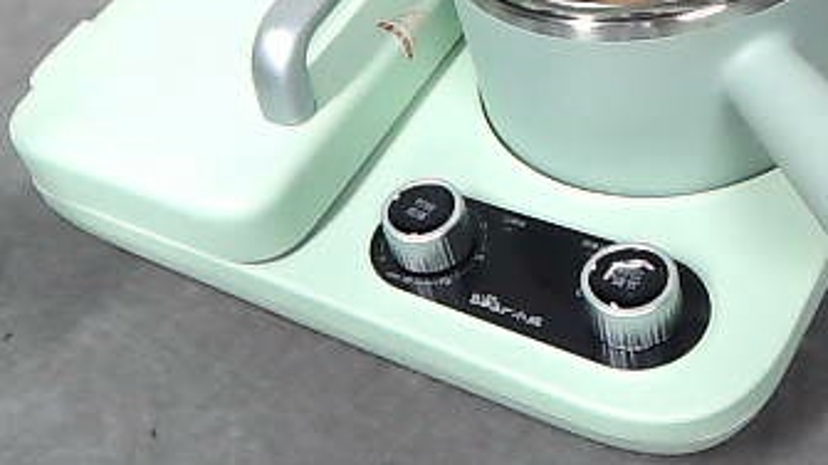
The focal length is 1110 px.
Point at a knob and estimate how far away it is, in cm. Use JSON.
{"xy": [426, 223], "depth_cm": 42.0}
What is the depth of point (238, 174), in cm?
44.8
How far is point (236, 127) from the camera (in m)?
0.465
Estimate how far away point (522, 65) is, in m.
0.397
